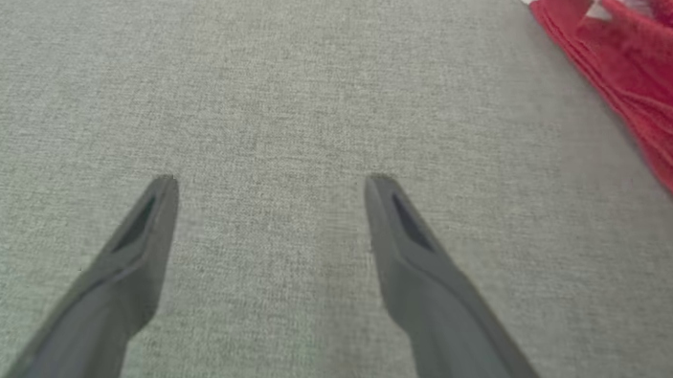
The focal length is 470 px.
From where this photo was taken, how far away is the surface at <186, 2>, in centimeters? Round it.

24 centimeters

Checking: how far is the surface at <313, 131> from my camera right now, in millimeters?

189 millimeters

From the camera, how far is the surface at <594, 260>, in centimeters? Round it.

17 centimeters

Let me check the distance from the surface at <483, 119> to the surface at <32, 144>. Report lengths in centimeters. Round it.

19 centimeters

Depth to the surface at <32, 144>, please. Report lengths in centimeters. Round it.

17 centimeters

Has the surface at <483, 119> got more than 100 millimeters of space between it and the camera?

Yes

